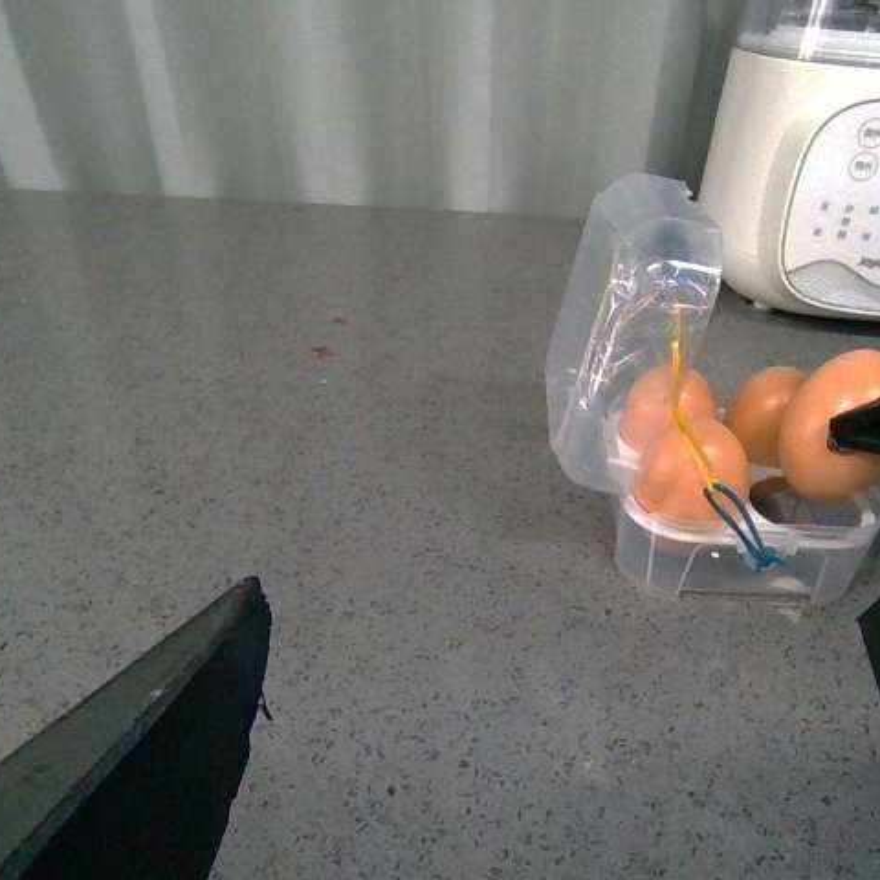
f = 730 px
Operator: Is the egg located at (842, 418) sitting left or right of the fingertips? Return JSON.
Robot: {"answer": "right"}
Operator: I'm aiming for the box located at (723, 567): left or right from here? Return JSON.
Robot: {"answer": "right"}
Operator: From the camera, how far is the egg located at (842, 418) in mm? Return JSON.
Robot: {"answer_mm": 240}
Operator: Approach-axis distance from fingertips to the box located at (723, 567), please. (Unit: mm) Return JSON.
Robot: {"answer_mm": 133}
